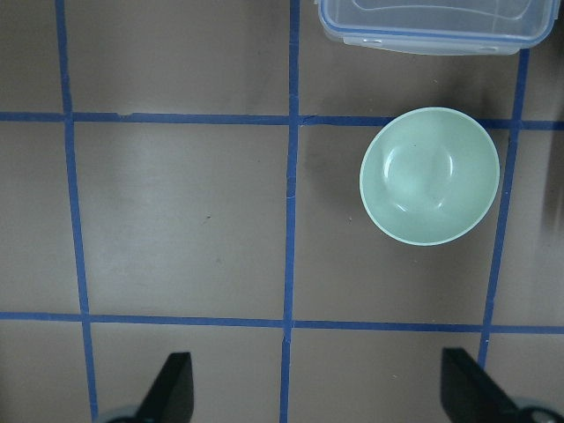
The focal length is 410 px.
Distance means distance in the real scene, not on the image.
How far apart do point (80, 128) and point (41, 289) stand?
0.660 feet

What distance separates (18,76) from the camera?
0.438m

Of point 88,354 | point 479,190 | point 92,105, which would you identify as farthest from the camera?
point 88,354

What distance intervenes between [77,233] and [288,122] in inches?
10.80

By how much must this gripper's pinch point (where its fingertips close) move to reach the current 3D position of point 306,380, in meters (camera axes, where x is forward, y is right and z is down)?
(0.348, 0.016, 0.152)

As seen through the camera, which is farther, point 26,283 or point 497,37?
point 26,283

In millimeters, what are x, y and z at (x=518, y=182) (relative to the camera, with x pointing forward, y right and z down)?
(450, 258, -32)

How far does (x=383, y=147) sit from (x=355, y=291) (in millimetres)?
170

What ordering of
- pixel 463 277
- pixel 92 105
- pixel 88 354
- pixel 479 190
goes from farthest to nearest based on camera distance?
pixel 88 354
pixel 463 277
pixel 92 105
pixel 479 190

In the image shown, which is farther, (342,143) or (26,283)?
(26,283)

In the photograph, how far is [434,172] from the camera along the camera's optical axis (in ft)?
1.460

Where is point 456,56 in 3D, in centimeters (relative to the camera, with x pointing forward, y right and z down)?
(42.5, 18.0, -16.1)

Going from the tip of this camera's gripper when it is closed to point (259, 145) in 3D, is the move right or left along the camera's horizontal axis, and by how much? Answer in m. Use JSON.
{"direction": "left", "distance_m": 0.038}

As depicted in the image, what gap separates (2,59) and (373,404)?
1.918ft

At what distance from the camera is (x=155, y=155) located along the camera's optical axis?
1.486ft

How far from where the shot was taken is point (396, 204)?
1.484 feet

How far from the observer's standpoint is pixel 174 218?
468 mm

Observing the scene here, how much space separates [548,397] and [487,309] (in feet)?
0.487

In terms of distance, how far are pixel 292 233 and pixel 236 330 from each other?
0.138 metres

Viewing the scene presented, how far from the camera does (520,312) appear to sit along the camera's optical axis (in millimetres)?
484

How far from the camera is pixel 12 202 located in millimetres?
468

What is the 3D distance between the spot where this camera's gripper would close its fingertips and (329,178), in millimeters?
311

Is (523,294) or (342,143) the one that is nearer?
(342,143)

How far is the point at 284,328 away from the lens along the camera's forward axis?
494 mm

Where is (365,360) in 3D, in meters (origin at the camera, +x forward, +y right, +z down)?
(0.501, 0.100, 0.183)

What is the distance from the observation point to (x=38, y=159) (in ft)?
1.498

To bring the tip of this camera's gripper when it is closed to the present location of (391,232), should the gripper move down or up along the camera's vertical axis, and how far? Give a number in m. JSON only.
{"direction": "up", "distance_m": 0.037}
